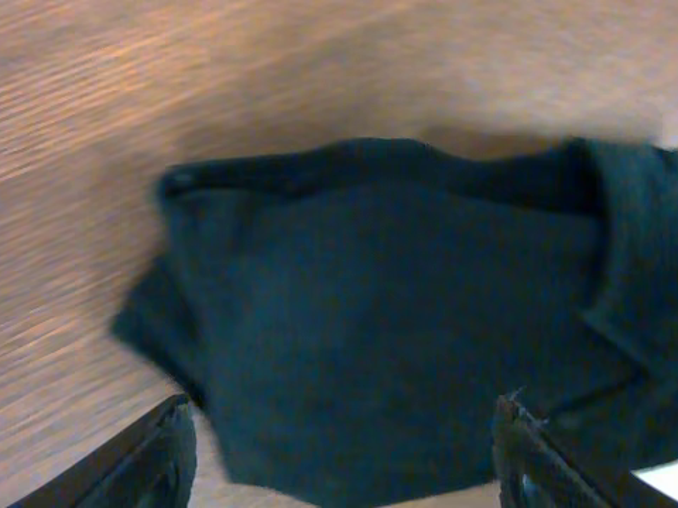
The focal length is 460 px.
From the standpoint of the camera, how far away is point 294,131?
0.604ft

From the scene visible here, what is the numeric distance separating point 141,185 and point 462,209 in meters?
0.12

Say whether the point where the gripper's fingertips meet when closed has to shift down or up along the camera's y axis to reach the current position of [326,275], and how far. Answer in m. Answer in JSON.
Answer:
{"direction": "up", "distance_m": 0.026}

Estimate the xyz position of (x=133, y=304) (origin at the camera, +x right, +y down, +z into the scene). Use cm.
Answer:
(-7.8, 1.9, 17.5)

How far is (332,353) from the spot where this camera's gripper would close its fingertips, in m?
0.08

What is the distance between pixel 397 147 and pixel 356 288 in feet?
0.19

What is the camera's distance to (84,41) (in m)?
0.17

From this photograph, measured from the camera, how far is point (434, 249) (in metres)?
0.18

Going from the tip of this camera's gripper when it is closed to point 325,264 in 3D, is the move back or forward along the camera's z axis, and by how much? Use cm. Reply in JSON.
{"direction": "forward", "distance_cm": 7.5}

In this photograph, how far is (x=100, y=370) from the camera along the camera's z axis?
178mm

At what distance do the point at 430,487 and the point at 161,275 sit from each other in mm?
139

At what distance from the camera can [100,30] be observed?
16.8cm

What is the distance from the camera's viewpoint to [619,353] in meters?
0.19

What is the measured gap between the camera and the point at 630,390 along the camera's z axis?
195 mm

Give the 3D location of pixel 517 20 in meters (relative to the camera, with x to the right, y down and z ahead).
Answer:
(0.078, -0.102, 0.197)

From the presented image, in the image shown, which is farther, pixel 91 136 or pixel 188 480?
pixel 91 136

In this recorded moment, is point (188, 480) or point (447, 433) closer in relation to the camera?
point (188, 480)

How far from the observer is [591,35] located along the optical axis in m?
0.20

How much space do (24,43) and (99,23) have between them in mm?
26

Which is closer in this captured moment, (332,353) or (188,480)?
(188,480)

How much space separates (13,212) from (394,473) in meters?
0.18

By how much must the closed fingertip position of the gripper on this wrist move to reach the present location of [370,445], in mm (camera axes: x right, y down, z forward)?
(12, 42, 86)

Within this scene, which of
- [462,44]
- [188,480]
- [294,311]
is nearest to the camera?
[188,480]

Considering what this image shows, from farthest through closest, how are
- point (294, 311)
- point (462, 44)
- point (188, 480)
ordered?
point (462, 44), point (294, 311), point (188, 480)

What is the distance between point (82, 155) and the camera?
6.71 inches

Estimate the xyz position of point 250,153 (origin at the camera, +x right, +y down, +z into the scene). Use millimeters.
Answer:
(-35, -40, 182)

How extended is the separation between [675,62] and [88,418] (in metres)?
0.30
